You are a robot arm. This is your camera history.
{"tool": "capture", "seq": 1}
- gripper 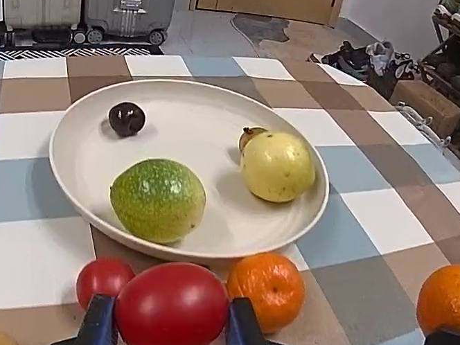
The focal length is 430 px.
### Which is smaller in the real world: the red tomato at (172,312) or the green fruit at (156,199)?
The red tomato.

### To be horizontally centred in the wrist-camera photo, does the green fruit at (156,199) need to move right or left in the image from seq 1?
Right.

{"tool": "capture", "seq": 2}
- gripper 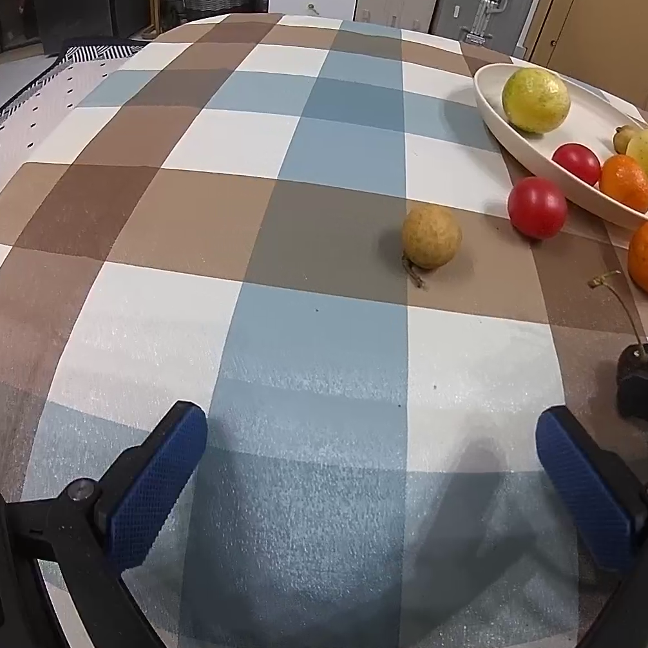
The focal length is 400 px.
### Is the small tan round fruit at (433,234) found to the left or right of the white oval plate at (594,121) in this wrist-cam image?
Left.

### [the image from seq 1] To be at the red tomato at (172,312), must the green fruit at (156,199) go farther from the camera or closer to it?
Closer.

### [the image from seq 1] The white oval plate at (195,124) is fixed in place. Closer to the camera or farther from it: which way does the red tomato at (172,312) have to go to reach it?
Farther.

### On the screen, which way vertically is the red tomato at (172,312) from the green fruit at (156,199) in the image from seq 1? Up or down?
Down.

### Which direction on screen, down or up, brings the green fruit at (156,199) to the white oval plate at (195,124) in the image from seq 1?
Up.

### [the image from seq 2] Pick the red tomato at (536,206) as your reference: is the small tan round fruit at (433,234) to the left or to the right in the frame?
Left.

